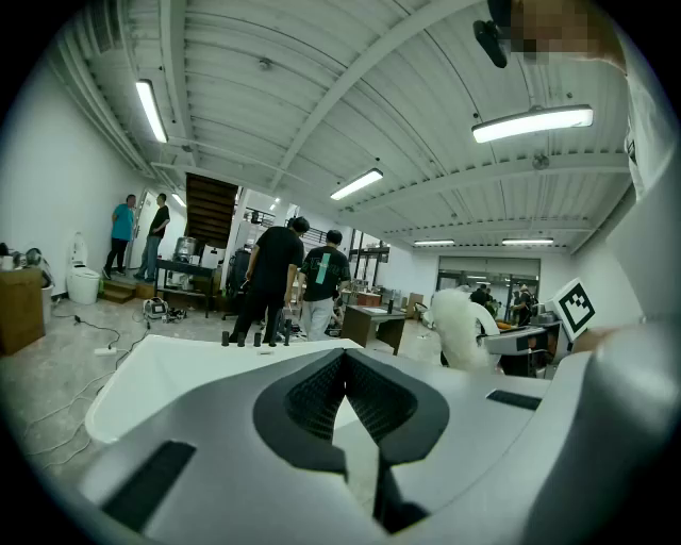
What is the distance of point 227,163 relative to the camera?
94.89 inches

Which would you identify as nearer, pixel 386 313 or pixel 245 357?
pixel 245 357

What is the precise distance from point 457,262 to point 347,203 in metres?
4.38

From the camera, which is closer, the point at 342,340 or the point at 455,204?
the point at 342,340

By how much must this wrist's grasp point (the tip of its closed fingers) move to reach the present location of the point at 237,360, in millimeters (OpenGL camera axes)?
(-635, -482, -695)

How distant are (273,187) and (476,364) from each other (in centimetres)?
375.2

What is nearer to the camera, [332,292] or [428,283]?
[332,292]

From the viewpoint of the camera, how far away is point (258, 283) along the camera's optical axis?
1630mm

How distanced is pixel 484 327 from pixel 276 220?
3742 mm

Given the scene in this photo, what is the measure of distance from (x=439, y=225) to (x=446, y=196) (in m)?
1.48

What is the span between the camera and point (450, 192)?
7.705 feet

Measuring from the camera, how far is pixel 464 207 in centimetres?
266.5

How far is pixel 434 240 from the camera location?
4326 millimetres

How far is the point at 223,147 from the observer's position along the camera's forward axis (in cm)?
193.7

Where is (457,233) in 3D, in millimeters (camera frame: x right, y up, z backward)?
(3214, 1072, -3865)

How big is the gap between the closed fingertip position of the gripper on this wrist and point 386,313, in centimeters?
198.3

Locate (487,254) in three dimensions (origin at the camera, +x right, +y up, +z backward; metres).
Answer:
(4.887, 0.574, -4.275)

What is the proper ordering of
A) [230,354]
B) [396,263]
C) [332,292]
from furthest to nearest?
[396,263]
[332,292]
[230,354]

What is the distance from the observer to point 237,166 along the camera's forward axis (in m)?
2.55

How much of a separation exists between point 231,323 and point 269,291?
142.9cm

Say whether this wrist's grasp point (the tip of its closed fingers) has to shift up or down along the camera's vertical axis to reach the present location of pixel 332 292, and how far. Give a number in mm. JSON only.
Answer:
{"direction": "down", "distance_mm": 159}

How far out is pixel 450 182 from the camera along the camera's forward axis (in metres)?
1.93

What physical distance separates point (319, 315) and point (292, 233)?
961 mm

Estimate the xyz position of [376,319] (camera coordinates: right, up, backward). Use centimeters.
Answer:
(40.1, -55.4, -180.0)

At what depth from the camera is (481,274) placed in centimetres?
445.1

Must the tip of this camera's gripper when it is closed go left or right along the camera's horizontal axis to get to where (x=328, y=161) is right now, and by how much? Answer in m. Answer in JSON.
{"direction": "left", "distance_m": 0.220}

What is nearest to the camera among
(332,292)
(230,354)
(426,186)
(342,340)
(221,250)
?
(230,354)
